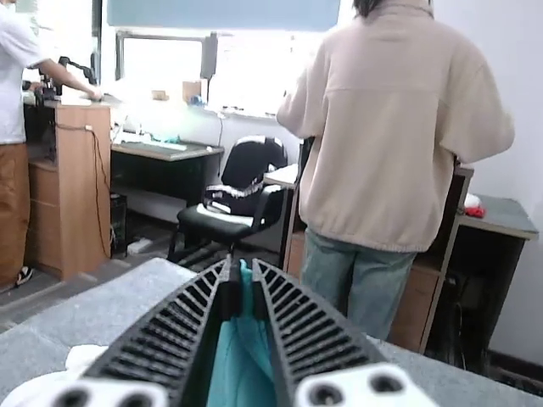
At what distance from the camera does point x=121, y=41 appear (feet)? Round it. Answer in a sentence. The estimated depth of point x=121, y=41 from the camera is 9 ft.
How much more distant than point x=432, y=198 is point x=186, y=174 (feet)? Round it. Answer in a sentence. The depth of point x=186, y=174 minus the depth of point x=432, y=198 comes out to 5 ft.
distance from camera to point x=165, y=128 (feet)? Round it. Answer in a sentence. The distance between the lens and point x=165, y=128 is 9 ft.
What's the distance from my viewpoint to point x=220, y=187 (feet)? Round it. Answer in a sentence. The camera is separated from point x=220, y=187 by 8 ft.
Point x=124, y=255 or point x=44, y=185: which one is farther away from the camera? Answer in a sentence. Seen from the camera, of point x=124, y=255 and point x=44, y=185 the further one is point x=124, y=255.
